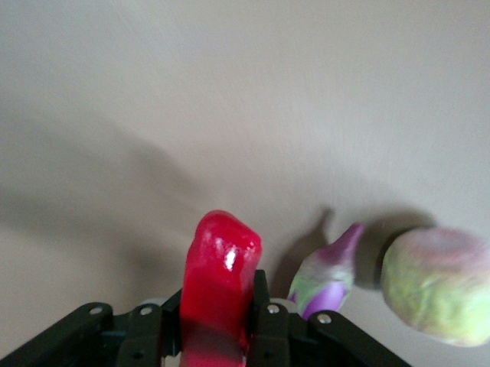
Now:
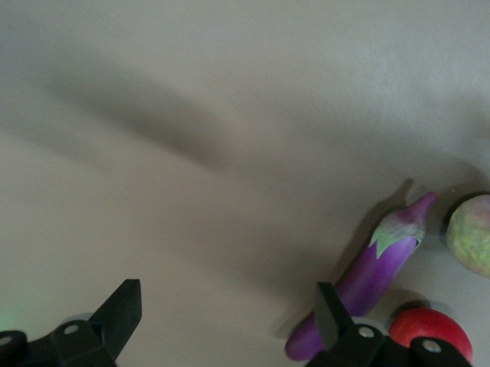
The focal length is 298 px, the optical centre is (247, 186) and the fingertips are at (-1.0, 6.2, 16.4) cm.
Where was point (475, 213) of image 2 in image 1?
[409, 251]
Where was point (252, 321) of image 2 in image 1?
out of view
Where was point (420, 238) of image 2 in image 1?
[349, 283]
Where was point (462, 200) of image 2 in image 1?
[395, 236]
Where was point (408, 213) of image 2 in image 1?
[332, 252]
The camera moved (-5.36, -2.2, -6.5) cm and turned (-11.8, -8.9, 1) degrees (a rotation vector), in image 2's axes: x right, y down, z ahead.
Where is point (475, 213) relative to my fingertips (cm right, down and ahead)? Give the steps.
In image 1: (409, 251)
Lens distortion: small
With the camera's turn undone = (409, 251) rotated by (11.8, 8.9, -1) degrees = (471, 188)
Shift in y = 188 − 213 = -25 px
Pixels from centre = 188 − 186 = 2 px
Depth = (focal length × move down − pixels from centre × move ahead) / shift = (298 × (-2.2) − 2 × (-6.5)) / (-25) = (-655.6 − (-13)) / (-25) = -642.6 / (-25) = 25.7 cm
Right of the camera ≈ 20.0 cm
Down from the camera ≈ 2.4 cm
Offset = (right, down, depth) − fingertips = (20.0, 2.4, 25.7) − (-1.0, 6.2, 16.4) = (21.0, -3.8, 9.3) cm
Between the fingers? no
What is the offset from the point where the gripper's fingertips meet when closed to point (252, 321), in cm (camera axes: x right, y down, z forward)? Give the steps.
In image 1: out of view, so can't triangulate
Depth by eye ≈ 36.5 cm
Right of the camera ≈ 0.6 cm
Down from the camera ≈ 16.7 cm
Offset = (right, down, depth) − fingertips = (0.6, 16.7, 36.5) − (-1.0, 6.2, 16.4) = (1.6, 10.5, 20.1) cm
Between the fingers? no
